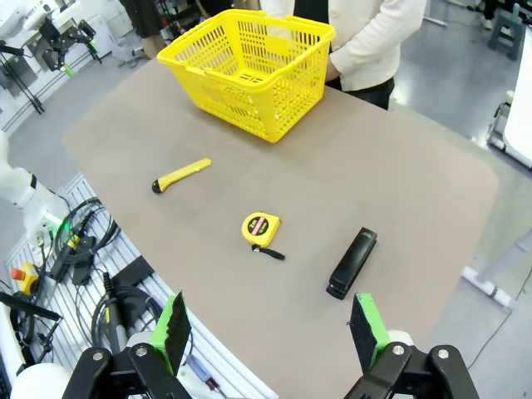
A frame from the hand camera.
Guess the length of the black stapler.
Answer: 119 mm.
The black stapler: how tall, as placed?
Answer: 44 mm.
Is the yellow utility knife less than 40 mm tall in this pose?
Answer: Yes.
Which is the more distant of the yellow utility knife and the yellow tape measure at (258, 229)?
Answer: The yellow utility knife.
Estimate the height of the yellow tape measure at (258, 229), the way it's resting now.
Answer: 22 mm.
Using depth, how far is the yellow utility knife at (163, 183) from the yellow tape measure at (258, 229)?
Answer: 258 mm.
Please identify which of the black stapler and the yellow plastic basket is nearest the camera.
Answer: The black stapler.
